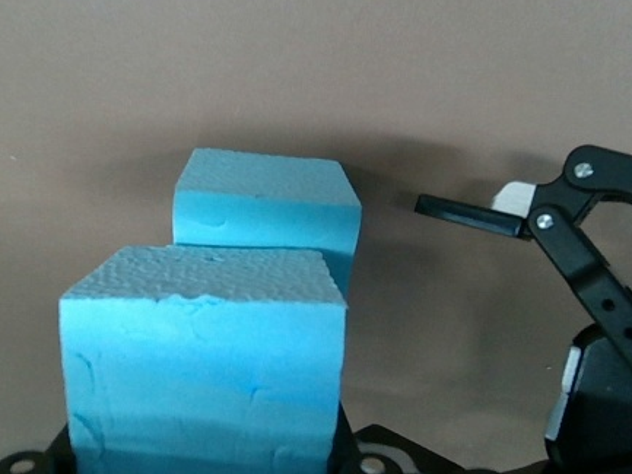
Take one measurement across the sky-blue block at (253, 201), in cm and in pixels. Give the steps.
Physical span: about 5.7 cm
Edges: (179, 179), (358, 233)
Span in the image = sqrt((358 - 179)^2 + (233 - 179)^2) = 187 px
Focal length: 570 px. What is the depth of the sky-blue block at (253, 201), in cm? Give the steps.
Distance from the camera = focal length * physical span / span in the image = 570 * 5.7 / 187 = 17.4 cm
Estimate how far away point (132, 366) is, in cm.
11.7
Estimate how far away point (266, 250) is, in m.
0.163
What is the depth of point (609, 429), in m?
0.160
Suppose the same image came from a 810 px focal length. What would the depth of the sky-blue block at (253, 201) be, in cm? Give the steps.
Distance from the camera = focal length * physical span / span in the image = 810 * 5.7 / 187 = 24.7 cm
